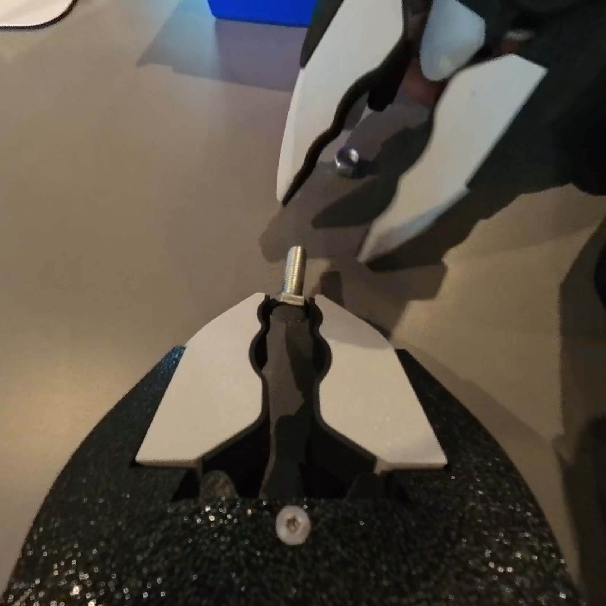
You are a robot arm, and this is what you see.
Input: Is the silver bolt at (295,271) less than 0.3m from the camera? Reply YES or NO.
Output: YES.
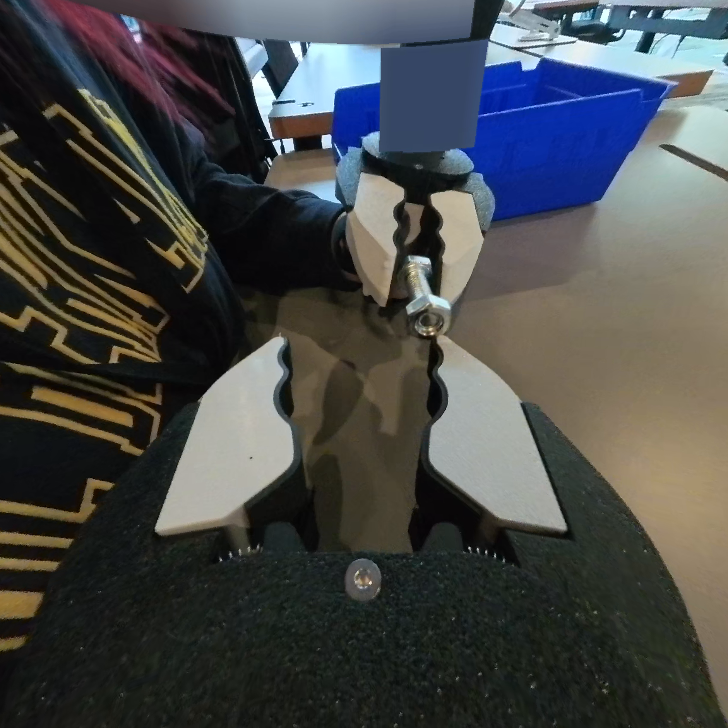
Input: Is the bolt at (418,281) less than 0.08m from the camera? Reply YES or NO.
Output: NO.
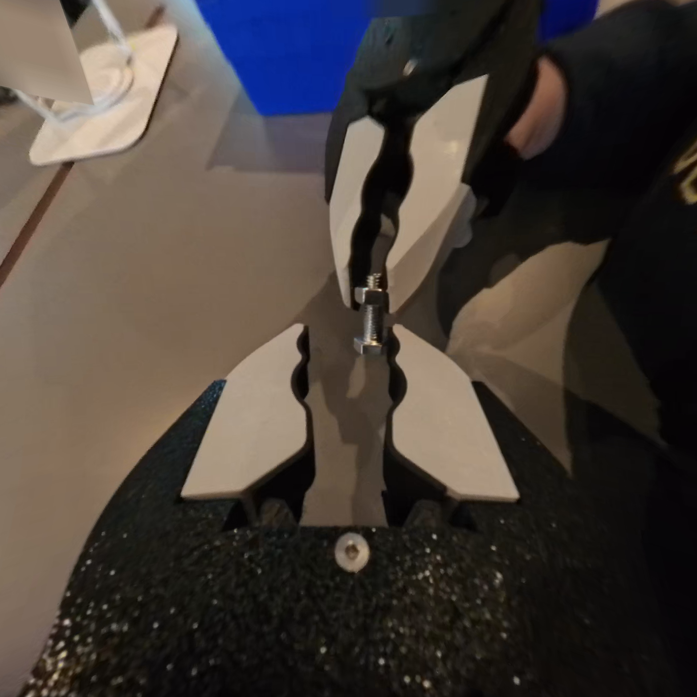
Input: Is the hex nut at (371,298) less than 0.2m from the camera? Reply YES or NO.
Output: YES.
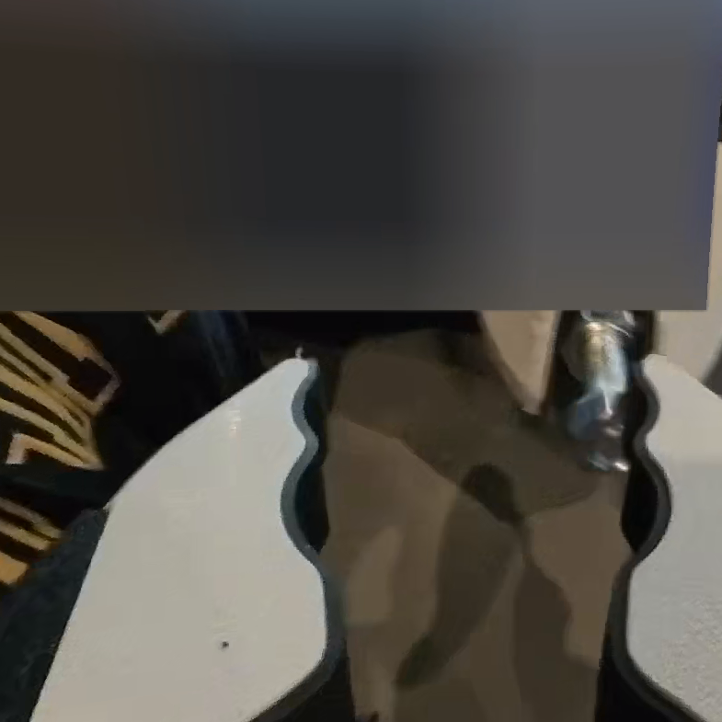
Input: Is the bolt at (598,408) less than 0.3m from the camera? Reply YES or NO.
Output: YES.
